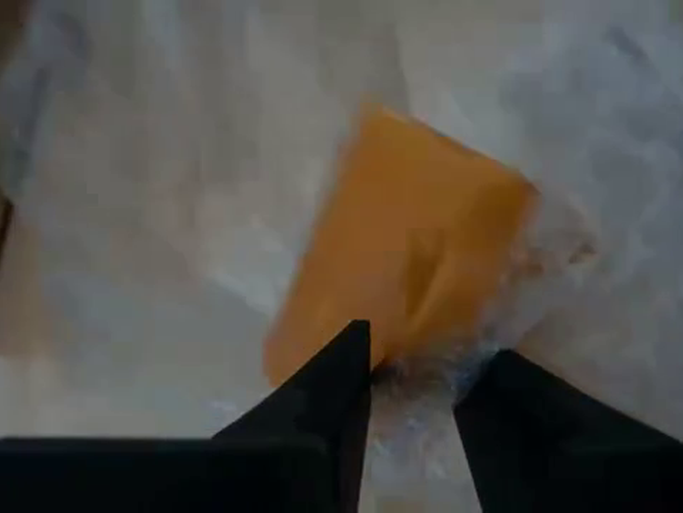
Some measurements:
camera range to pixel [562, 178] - 7.4 in.
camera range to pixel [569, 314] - 6.9 in.
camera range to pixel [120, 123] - 11.5 in.
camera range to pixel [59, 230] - 11.4 in.
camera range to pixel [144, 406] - 9.4 in.
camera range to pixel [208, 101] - 10.6 in.
